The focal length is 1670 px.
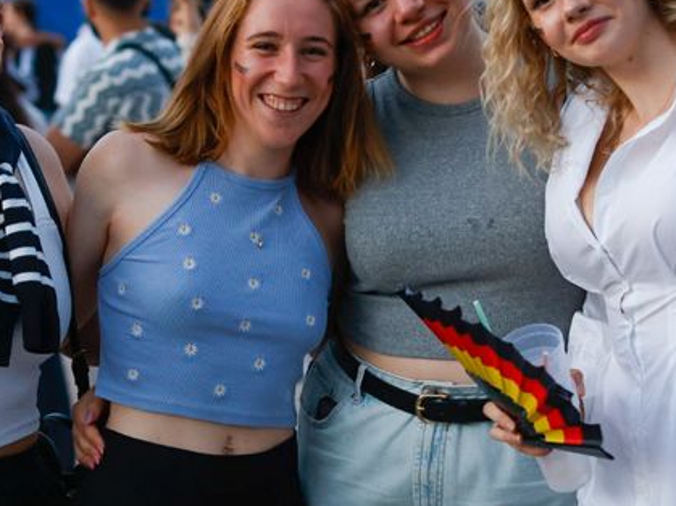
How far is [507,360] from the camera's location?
259cm

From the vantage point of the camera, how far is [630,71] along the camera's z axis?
2809 mm

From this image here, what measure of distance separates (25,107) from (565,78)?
10.7ft

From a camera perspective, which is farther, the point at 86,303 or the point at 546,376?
the point at 86,303

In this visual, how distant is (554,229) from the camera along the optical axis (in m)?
2.85

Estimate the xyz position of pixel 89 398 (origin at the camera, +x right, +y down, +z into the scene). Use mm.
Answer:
(-458, 269, 3067)

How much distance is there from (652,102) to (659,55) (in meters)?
0.09

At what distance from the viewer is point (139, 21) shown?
6.85 m

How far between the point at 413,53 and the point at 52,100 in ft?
31.5

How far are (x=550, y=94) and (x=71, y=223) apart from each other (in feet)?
2.99

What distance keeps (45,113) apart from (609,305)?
9831 millimetres

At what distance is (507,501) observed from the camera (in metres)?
3.02

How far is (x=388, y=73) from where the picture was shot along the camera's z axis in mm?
3446

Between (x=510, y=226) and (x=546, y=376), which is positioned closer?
(x=546, y=376)

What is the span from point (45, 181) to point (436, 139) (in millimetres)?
772

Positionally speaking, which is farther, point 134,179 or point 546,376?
point 134,179

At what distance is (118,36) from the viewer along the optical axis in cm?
683

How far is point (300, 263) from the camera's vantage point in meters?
3.09

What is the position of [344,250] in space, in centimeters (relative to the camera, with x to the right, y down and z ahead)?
(1, 0, 322)

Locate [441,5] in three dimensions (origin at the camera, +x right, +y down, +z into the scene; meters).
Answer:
(0.20, -0.47, 3.20)

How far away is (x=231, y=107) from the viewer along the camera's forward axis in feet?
10.4
